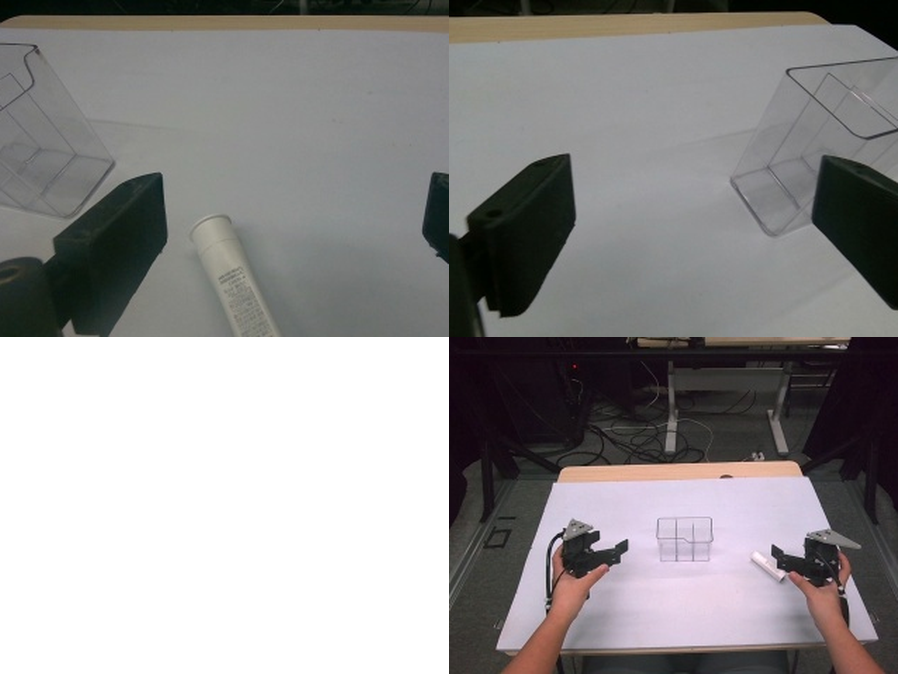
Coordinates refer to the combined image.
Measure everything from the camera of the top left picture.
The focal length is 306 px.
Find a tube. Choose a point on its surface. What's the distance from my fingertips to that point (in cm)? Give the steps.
Where the fingertips would meet: pixel (290, 185), depth: about 11.2 cm
Tube: pixel (233, 281), depth: about 15.3 cm
Ahead = object depth - fingertip depth = 15.3 - 11.2 = 4.1 cm
Right of the fingertips: about -2.5 cm
Down from the fingertips: about 5.0 cm
Total distance = sqrt(ahead^2 + right^2 + down^2) = sqrt(4.1^2 + (-2.5)^2 + 5.0^2) = 6.9 cm
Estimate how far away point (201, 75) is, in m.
0.329
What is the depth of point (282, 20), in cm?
44.2
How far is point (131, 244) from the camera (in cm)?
7.4
